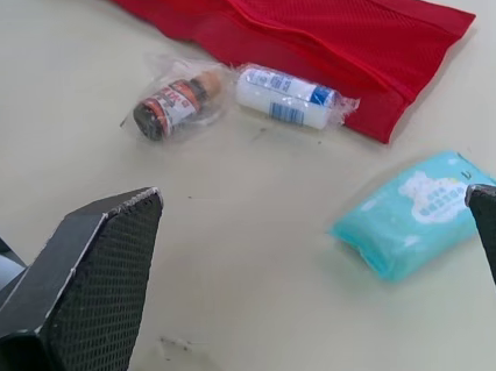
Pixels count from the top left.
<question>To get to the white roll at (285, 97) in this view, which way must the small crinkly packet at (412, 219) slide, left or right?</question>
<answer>left</answer>
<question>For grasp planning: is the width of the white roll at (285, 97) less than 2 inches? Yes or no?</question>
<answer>yes</answer>
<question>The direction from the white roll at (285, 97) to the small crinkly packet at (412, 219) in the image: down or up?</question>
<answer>down</answer>
